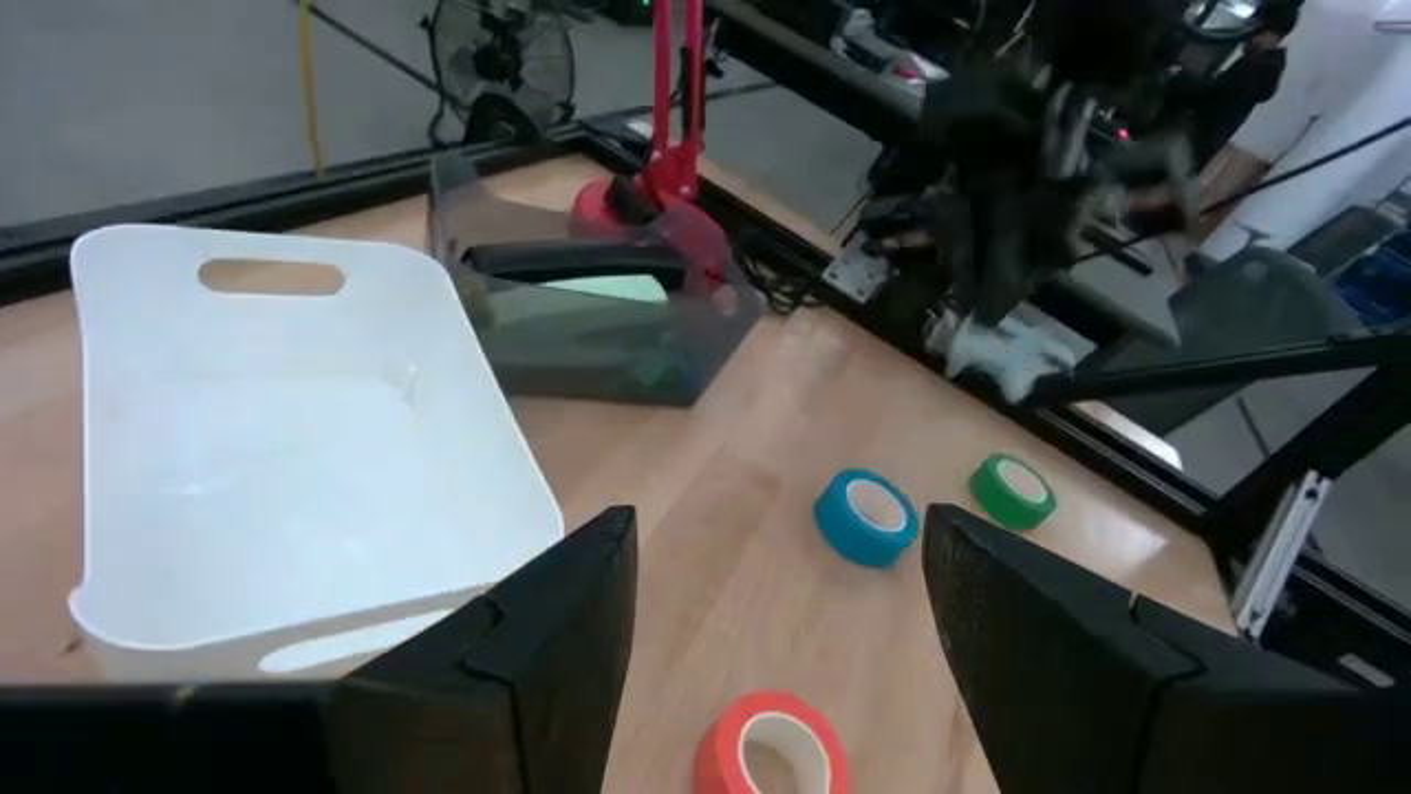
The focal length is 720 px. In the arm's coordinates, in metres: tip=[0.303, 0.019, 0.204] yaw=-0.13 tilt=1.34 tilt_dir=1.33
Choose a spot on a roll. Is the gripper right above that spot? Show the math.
Roll: at (766, 717)
Spot straight below the gripper: below the image
Gap right in the image: about 0.099 m
Gap up in the image: about 0.096 m
Image right, in the arm's axes = (cos(yaw), sin(yaw)) = (cos(-0.13), sin(-0.13)) = (0.992, -0.130)
Image up, in the arm's axes = (-sin(yaw), cos(yaw)) = (0.130, 0.992)
Move = gap right * image right + gap up * image up = 0.099 * (0.992, -0.130) + 0.096 * (0.130, 0.992) = (0.111, 0.082) m
Goal = tip + move = (0.303, 0.019) + (0.111, 0.082) = (0.414, 0.101) m
Length of the move = sqrt(0.111^2 + 0.082^2) = 0.138 m
Lined up (within 0.02 m)? 0.138 >= 0.02, so no
